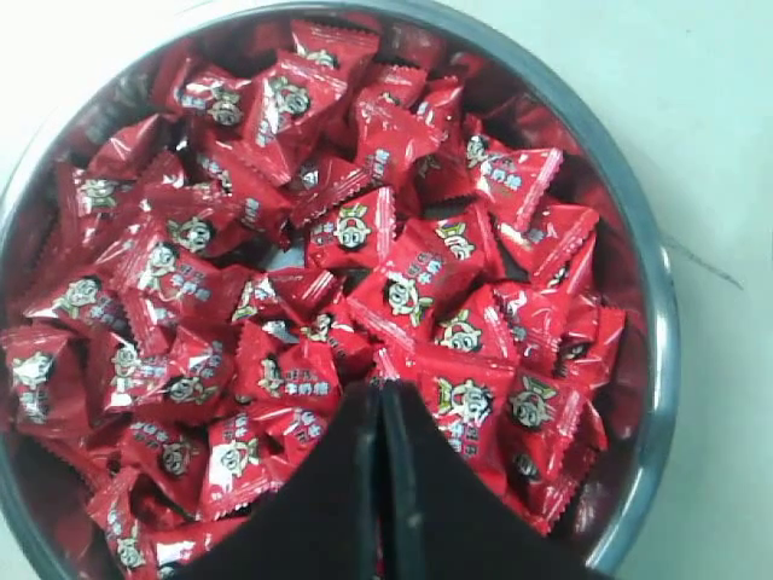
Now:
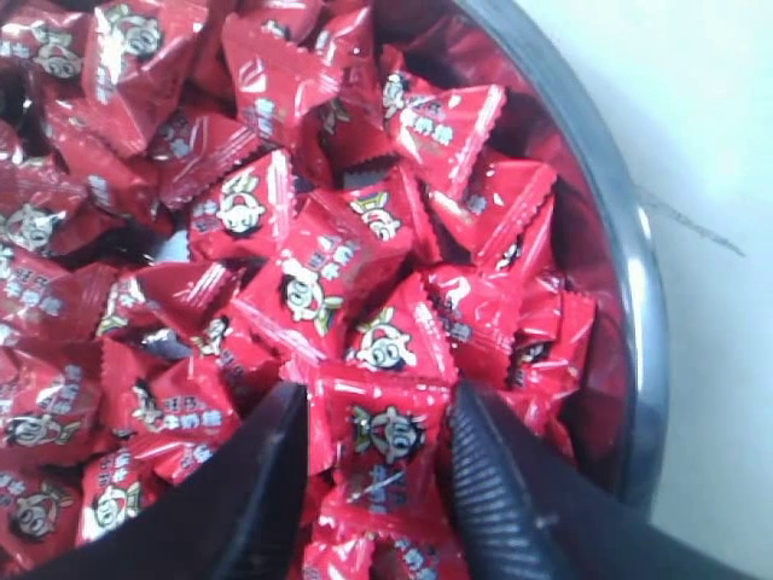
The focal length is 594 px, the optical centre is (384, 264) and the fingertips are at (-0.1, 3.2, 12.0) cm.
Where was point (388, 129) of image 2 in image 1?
[470, 176]
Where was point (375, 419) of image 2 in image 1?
[455, 389]
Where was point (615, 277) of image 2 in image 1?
[641, 297]
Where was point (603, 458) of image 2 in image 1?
[625, 439]
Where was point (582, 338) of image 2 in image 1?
[614, 341]
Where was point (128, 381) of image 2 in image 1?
[258, 356]
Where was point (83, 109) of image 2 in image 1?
[241, 149]
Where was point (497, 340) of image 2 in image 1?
[547, 340]
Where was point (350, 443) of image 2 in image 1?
[435, 406]
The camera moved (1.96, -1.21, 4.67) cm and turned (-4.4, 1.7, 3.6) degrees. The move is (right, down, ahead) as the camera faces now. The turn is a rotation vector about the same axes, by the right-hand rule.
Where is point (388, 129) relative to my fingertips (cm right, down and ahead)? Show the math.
Same point in image 1: (470, 176)
Lens distortion: small
Corrected for the turn = (470, 176) rotated by (4.4, -1.7, -3.6) degrees = (446, 124)
Shift in x = 446 - 388 = 58 px
Pixels from centre = 446 - 384 = 62 px
Depth = (focal length * move right - pixels from centre * move ahead) / shift = (594 * 1.96 - 62 * 4.67) / 58 = (1164.24 - 289.54) / 58 = 874.7 / 58 = 15.1 cm
Right of the camera = (x - centre x) * depth / focal length = (388 - 384) * 15.1 / 594 = 0.1 cm
Down from the camera = (y - centre y) * depth / focal length = (129 - 264) * 15.1 / 594 = -3.4 cm
Offset = (right, down, depth) - fingertips = (0.1, -3.4, 15.1) - (-0.1, 3.2, 12.0) = (0.2, -6.6, 3.1) cm
Between the fingers? no
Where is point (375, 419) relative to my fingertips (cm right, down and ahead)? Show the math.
Same point in image 1: (455, 389)
Lens distortion: small
Corrected for the turn = (455, 389) rotated by (4.4, -1.7, -3.6) degrees = (443, 338)
Shift in y = 338 - 419 = -81 px
Pixels from centre = 338 - 264 = 74 px
Depth = (focal length * move down - pixels from centre * move ahead) / shift = (594 * (-1.21) - 74 * 4.67) / (-81) = (-718.74 - 345.58) / (-81) = -1064.32 / (-81) = 13.1 cm
Right of the camera = (x - centre x) * depth / focal length = (375 - 384) * 13.1 / 594 = -0.2 cm
Down from the camera = (y - centre y) * depth / focal length = (419 - 264) * 13.1 / 594 = 3.4 cm
Offset = (right, down, depth) - fingertips = (-0.2, 3.4, 13.1) - (-0.1, 3.2, 12.0) = (-0.1, 0.2, 1.1) cm
Between the fingers? maybe
